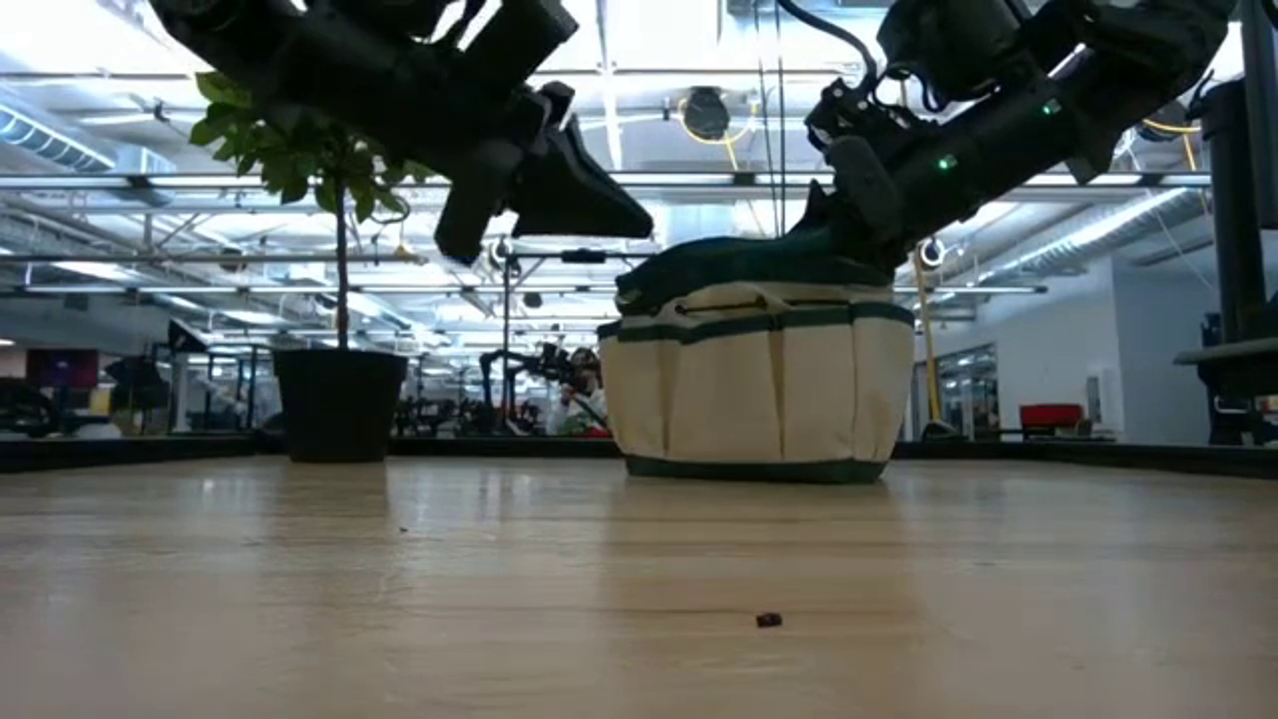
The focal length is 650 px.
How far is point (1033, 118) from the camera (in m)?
0.36
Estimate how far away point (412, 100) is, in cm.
33.1
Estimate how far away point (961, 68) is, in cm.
38.8
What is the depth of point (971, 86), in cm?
39.2
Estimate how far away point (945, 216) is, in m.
0.40
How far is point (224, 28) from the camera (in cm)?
33.3
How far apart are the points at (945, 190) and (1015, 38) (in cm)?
9.1
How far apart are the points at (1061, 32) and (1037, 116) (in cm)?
5.1
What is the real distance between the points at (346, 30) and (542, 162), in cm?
11.7
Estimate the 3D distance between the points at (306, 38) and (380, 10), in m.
0.05
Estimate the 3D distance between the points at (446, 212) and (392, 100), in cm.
8.7
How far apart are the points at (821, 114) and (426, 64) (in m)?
0.24
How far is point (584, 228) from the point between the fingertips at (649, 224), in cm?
4.0
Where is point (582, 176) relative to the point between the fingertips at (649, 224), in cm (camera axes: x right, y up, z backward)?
-3.7, 1.9, 3.2
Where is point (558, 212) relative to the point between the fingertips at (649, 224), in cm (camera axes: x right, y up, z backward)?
-5.1, 0.3, 2.0
